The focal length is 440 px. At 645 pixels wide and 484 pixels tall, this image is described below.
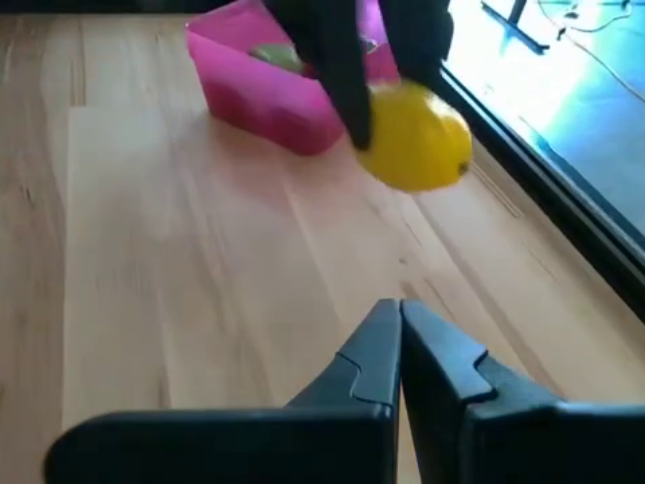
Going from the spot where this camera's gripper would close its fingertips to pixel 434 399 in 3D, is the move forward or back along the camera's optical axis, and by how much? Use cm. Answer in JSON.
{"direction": "back", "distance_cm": 3.6}

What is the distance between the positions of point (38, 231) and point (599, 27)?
3947 mm

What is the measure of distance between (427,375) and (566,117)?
2.544m

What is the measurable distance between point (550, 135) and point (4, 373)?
229.5cm

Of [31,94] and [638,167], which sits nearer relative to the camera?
[31,94]

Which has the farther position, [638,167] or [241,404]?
[638,167]

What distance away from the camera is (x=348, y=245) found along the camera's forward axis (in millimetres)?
281

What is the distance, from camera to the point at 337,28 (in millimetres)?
173

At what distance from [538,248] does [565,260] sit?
0.064 feet

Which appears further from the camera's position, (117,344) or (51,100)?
(51,100)

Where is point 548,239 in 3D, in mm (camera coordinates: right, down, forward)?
(163, -1, 299)

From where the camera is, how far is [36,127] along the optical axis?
13.16 inches

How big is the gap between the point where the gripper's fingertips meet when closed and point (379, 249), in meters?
0.175

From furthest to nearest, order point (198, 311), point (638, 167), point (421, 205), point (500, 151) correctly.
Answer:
point (638, 167) > point (500, 151) > point (421, 205) > point (198, 311)

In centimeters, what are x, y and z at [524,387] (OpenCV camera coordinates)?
(3.0, 2.1, 6.1)

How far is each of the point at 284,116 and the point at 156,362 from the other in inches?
7.45

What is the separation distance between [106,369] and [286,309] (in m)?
0.090

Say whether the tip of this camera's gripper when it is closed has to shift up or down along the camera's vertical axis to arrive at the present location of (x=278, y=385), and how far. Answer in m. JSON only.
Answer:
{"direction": "down", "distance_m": 0.051}

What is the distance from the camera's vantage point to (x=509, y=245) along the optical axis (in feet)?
0.958

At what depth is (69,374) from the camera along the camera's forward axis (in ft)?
0.698

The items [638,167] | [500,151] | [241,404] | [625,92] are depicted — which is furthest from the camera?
[625,92]

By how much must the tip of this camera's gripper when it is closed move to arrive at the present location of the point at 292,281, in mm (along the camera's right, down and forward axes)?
(-38, 4, 151)

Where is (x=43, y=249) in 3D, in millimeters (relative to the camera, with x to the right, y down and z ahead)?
(-156, 4, 261)

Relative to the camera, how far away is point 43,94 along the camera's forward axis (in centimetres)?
36.2

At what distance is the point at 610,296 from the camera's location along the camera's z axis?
0.268 meters

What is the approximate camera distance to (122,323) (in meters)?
0.233

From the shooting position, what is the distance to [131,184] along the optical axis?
302mm
